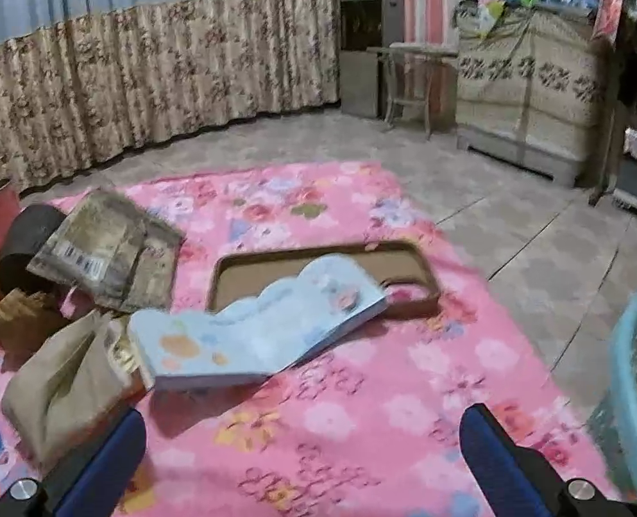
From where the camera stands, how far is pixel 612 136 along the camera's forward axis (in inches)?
60.86

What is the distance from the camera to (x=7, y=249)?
225 mm

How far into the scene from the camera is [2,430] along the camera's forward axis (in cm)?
15.1

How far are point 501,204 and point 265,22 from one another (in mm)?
1961

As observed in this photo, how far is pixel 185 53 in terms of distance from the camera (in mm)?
2132

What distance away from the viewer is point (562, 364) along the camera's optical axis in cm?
77.2

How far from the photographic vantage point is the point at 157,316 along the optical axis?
7.14 inches

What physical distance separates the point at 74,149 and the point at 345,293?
2.29 m

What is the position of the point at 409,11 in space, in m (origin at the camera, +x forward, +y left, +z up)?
(2.363, -0.656, 1.763)

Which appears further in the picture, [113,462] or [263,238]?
[263,238]

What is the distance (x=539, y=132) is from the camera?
1663 mm

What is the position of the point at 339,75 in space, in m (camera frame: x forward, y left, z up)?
(2.829, -0.168, 1.421)

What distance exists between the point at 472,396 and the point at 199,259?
217 mm

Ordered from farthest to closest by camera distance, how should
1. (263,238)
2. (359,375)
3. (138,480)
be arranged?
(263,238) > (359,375) > (138,480)

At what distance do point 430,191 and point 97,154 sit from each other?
184.3 centimetres

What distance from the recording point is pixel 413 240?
0.30 m

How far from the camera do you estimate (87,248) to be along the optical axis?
23.2 centimetres

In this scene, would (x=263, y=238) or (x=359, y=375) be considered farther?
(x=263, y=238)

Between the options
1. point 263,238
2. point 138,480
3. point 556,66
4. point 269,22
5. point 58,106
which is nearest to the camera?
point 138,480

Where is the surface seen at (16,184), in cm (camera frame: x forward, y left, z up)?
(175.1, 170.4, 46.8)

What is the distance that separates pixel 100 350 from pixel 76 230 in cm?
12.1

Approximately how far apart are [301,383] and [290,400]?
12mm

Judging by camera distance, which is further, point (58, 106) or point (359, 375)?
point (58, 106)
